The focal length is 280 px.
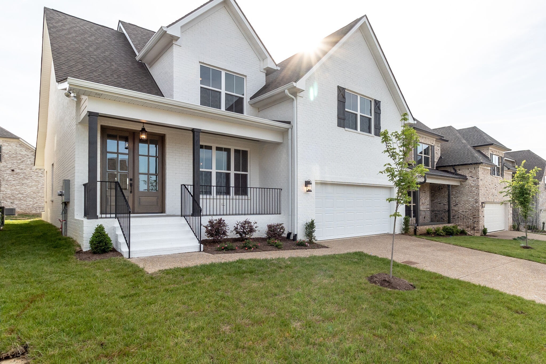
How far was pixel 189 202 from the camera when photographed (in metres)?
8.63

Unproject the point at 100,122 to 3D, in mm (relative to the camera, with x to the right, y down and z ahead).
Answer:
(-4935, -1699, 8156)

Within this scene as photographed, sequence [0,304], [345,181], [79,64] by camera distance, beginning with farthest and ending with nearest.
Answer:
[345,181]
[79,64]
[0,304]

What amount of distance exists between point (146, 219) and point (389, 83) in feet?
38.2

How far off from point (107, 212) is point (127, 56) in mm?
5924

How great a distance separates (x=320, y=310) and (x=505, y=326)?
239 cm

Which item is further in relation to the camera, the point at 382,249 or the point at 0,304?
the point at 382,249

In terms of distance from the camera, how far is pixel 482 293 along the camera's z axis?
496 centimetres

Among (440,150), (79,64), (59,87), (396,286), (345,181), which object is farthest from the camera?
(440,150)

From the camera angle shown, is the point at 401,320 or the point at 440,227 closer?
the point at 401,320

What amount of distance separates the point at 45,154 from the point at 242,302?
59.4 ft

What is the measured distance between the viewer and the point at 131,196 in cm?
884

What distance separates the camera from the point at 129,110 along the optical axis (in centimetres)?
737

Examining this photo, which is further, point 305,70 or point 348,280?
point 305,70

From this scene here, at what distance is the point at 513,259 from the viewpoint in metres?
8.16

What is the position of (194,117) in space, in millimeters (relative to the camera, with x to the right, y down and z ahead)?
(-2303, -1911, 8383)

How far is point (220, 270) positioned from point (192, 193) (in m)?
4.06

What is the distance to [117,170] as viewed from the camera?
8.69 m

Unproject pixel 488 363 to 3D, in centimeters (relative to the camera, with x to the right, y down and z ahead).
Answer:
(218, 185, 289)

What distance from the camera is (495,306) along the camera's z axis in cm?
434

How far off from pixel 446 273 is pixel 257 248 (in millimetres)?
4640

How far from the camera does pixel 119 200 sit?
25.9 ft

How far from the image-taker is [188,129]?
917cm
